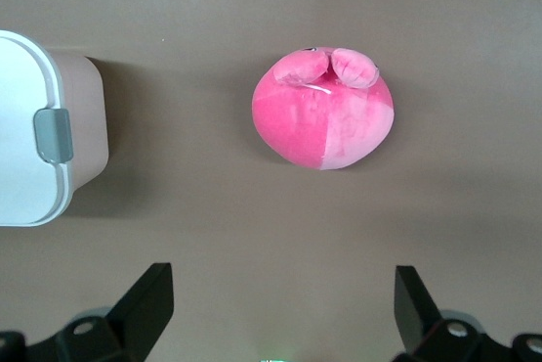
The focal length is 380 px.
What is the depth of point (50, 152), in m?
0.437
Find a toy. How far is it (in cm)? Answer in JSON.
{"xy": [322, 108], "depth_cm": 44.1}
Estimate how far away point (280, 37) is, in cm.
56.0
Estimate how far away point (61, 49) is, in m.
0.572
